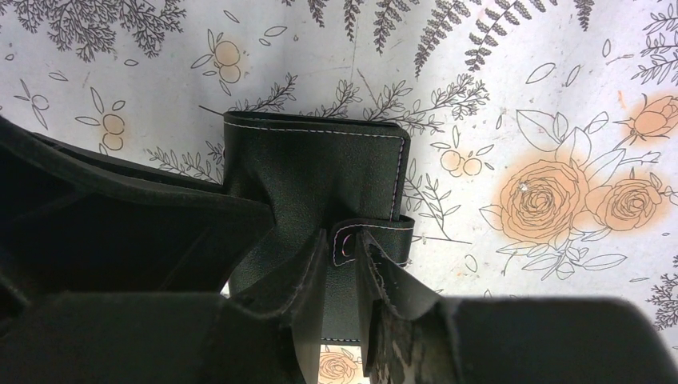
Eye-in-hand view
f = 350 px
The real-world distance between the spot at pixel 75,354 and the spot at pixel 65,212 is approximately 0.060m.
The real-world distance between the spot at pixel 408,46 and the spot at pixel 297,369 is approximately 0.123m.
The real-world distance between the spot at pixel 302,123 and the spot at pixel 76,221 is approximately 0.079m.
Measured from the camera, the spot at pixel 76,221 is 0.079m away.
